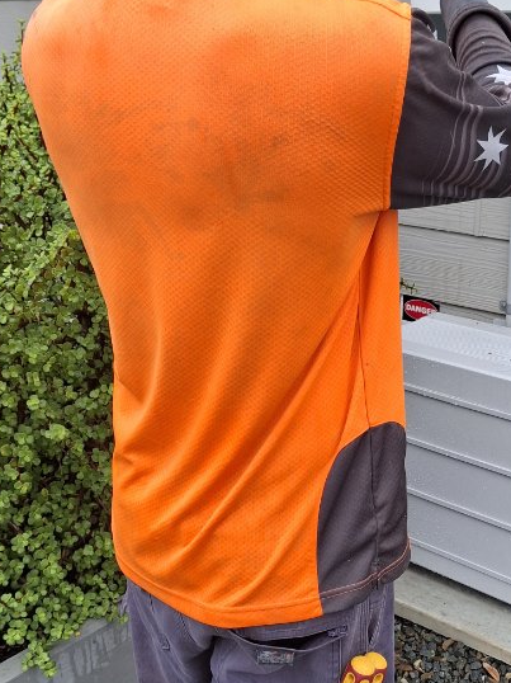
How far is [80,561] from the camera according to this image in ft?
7.89

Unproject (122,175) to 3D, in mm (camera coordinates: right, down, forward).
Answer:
(-151, -189, 1177)

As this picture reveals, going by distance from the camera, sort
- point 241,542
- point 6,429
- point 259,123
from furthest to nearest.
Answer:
point 6,429 → point 241,542 → point 259,123

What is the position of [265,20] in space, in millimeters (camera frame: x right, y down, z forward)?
(12, -336, 1071)

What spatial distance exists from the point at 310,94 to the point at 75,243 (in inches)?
49.3

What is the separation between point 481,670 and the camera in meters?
2.62

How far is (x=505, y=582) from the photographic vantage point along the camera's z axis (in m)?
2.76

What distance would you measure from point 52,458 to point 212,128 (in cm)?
150

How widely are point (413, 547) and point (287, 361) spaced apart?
6.23 ft

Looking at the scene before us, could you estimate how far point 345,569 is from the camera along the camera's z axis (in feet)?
4.38

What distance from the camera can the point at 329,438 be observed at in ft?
4.24

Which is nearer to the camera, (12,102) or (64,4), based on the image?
(64,4)

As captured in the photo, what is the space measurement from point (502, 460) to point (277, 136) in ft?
5.83

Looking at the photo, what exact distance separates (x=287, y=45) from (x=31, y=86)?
380 millimetres

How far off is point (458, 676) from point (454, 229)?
1.40 metres

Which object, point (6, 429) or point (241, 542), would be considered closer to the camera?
point (241, 542)

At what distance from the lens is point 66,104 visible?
1199 mm

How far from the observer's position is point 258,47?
107 cm

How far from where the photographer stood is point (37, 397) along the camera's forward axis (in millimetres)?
2218

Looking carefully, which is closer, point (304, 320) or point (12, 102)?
point (304, 320)

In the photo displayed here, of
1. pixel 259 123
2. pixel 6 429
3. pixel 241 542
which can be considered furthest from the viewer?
pixel 6 429

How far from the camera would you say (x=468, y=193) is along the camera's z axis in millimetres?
1193

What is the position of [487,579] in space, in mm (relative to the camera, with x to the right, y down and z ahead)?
(663, 680, 2809)
